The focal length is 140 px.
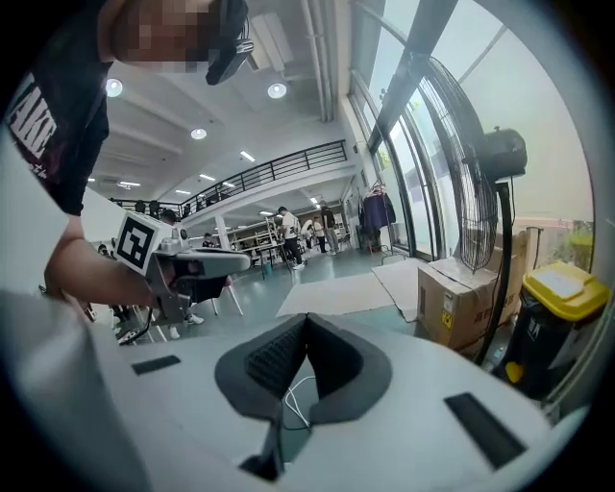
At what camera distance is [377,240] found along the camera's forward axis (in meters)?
3.411

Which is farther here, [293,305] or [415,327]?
[293,305]

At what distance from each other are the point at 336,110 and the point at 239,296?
5.781 metres

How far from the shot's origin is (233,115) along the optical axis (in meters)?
3.699

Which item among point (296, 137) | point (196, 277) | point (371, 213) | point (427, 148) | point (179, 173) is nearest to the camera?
point (196, 277)

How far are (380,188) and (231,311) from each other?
3312mm

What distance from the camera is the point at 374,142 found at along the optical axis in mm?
2659

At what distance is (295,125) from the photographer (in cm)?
425.8

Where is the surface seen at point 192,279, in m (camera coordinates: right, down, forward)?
(-0.160, 0.052, 0.171)

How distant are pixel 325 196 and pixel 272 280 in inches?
157.88

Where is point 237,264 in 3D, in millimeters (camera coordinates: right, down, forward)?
(-98, 32, 197)

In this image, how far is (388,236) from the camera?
10.600 ft

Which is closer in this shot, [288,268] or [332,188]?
[288,268]

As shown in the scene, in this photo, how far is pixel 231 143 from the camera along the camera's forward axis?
451.6 centimetres

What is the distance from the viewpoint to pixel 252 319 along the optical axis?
63.12 inches

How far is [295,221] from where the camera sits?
11.977ft

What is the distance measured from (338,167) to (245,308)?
4358 mm
